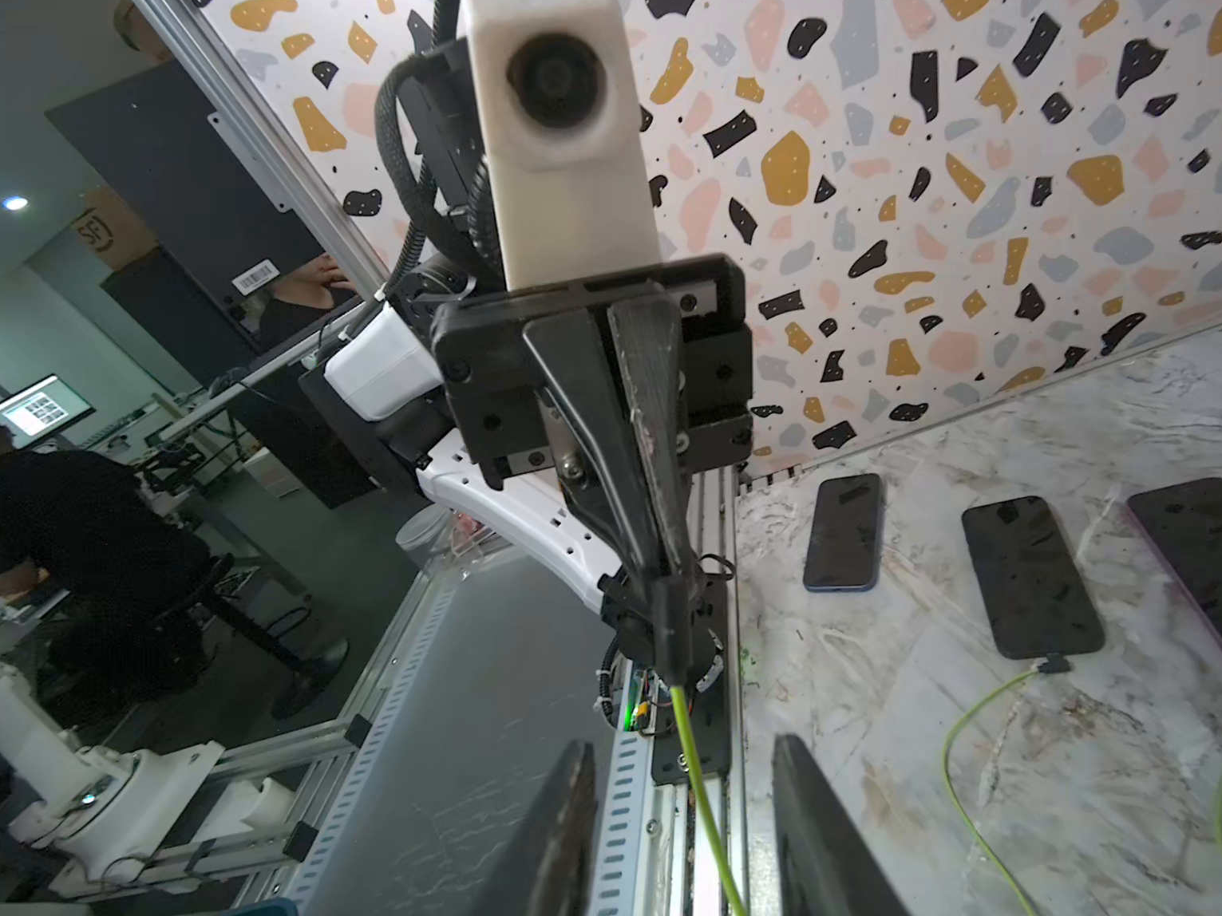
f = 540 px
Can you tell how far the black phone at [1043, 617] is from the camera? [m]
Maybe 0.415 m.
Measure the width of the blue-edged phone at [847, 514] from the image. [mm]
I'd estimate 69 mm.
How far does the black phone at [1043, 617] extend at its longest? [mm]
About 140 mm, I think.
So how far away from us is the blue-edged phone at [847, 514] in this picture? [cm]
About 58.1 cm.
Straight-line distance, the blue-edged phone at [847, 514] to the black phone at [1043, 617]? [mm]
I'd say 203 mm.
